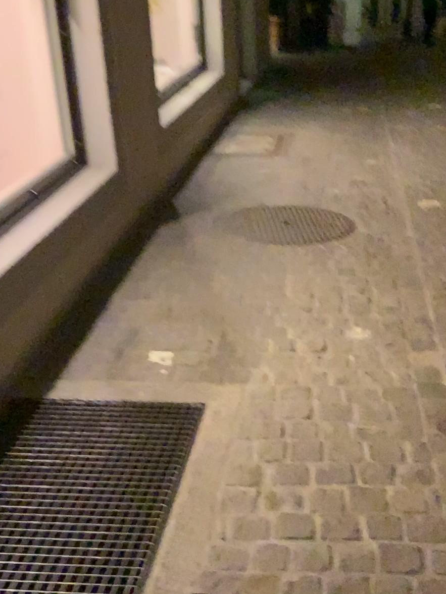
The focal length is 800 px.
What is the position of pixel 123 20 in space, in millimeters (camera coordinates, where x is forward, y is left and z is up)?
(3993, 472, 1322)

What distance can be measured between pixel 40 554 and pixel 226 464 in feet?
1.83

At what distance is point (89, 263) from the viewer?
3518 millimetres

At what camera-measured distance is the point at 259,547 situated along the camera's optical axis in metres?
1.91

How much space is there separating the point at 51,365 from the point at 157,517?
945 mm

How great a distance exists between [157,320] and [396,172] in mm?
2320

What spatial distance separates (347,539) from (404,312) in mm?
1343

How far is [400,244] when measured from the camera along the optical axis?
375 cm

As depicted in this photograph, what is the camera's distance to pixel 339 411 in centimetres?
244

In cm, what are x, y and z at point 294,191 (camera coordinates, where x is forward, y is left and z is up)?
(458, -40, 60)

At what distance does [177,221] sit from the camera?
13.6 feet

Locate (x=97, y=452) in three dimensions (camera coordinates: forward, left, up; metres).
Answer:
(2.32, 0.36, -0.45)

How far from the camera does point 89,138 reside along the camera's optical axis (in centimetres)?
390

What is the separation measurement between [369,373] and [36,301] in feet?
4.06

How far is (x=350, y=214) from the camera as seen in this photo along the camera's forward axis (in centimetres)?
419

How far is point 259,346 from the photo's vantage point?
9.43 ft

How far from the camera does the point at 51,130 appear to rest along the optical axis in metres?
3.90
